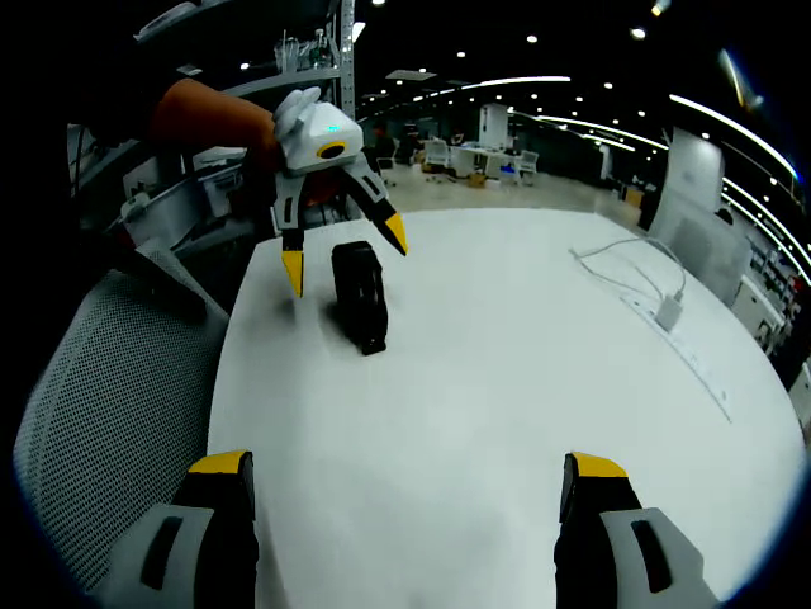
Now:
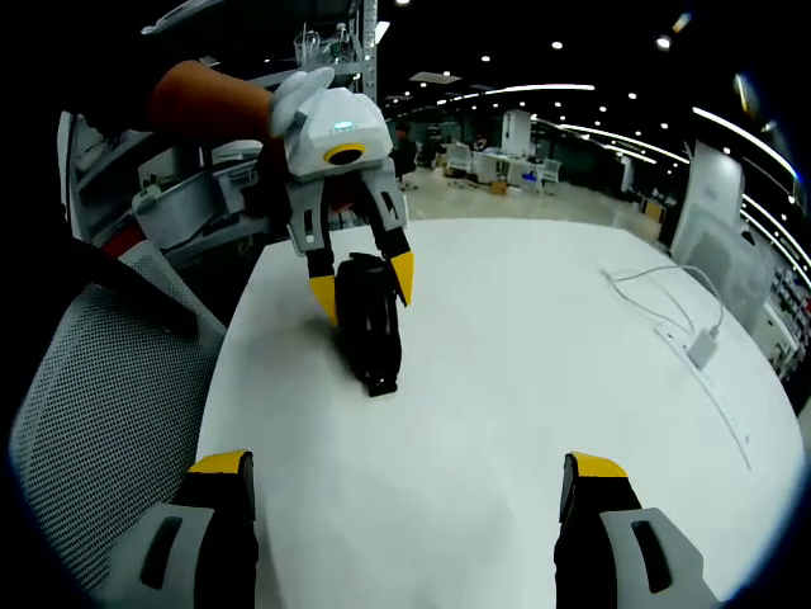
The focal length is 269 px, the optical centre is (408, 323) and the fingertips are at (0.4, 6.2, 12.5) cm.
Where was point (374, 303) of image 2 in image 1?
[364, 277]
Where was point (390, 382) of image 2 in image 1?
[380, 342]
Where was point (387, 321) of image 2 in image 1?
[375, 291]
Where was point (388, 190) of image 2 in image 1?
[369, 175]
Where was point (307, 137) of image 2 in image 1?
[307, 136]
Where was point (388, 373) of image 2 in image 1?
[378, 334]
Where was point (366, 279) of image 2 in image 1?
[356, 257]
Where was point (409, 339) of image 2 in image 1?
[395, 314]
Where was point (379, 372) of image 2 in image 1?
[370, 334]
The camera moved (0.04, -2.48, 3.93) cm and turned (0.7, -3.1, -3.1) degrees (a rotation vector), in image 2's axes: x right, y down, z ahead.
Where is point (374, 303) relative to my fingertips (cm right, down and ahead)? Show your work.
Match in image 1: (364, 277)
Lens distortion: too large to triangulate
Depth: about 19.7 cm
Right of the camera = (x - centre x) * depth / focal length = (374 - 408) * 19.7 / 269 = -2.5 cm
Down from the camera = (y - centre y) * depth / focal length = (303 - 323) * 19.7 / 269 = -1.5 cm
From the fingertips = (right, down, depth) - fingertips = (-2.5, -1.5, 19.7) - (0.4, 6.2, 12.5) = (-2.9, -7.7, 7.2) cm
Between the fingers? no
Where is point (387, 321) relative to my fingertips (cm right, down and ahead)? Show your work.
Match in image 1: (375, 291)
Lens distortion: small
Corrected for the turn = (375, 291) rotated by (-0.7, 3.1, 3.1) degrees = (391, 293)
Parallax in y = 293 - 321 = -28 px
Pixels from centre = 293 - 323 = -30 px
Depth = (focal length * move down - pixels from centre * move ahead) / parallax = (269 * (-2.48) - (-30) * 3.93) / (-28) = (-667.12 - (-117.9)) / (-28) = -549.22 / (-28) = 19.6 cm
Right of the camera = (x - centre x) * depth / focal length = (387 - 408) * 19.6 / 269 = -1.5 cm
Down from the camera = (y - centre y) * depth / focal length = (321 - 323) * 19.6 / 269 = -0.1 cm
From the fingertips = (right, down, depth) - fingertips = (-1.5, -0.1, 19.6) - (0.4, 6.2, 12.5) = (-1.9, -6.3, 7.1) cm
Between the fingers? no
